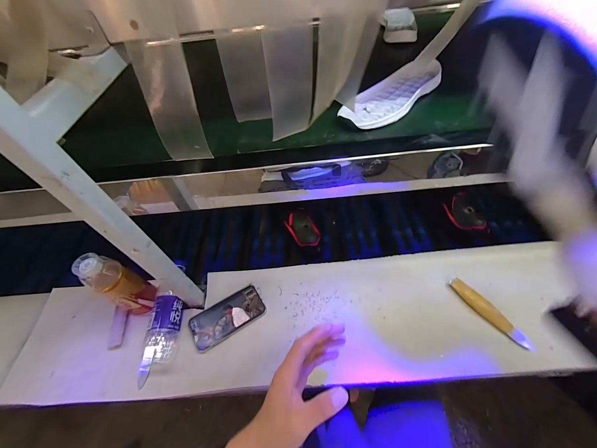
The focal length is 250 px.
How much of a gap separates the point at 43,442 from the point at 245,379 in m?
1.30

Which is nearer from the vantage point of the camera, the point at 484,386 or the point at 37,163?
the point at 37,163

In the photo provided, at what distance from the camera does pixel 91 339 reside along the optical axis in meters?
0.56

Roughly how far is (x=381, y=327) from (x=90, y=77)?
2.110 feet

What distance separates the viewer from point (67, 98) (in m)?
0.28

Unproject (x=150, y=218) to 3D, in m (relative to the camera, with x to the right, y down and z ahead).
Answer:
(-0.463, -0.017, 0.788)

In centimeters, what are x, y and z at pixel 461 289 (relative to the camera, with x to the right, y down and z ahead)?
(35.3, 14.1, 54.4)

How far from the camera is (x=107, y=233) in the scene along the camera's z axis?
1.154 ft

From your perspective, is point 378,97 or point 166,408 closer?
point 378,97

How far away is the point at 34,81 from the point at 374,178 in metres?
1.42

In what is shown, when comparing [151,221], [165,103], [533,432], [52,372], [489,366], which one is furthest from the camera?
[533,432]

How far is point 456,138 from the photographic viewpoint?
1.294 ft

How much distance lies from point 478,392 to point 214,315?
1105 mm

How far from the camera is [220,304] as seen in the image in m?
0.58

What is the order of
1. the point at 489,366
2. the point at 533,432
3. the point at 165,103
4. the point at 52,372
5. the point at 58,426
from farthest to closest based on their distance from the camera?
the point at 58,426 → the point at 533,432 → the point at 52,372 → the point at 489,366 → the point at 165,103

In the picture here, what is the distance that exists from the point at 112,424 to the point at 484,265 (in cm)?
150.5

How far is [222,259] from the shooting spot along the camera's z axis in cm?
75.4

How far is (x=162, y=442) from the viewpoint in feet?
3.33

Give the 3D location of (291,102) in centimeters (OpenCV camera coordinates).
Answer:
(-0.8, -13.3, 27.6)

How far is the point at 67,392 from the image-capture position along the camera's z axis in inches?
19.95

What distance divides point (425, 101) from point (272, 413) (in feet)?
1.89

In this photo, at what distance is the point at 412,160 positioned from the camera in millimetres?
1349

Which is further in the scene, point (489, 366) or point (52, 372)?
point (52, 372)
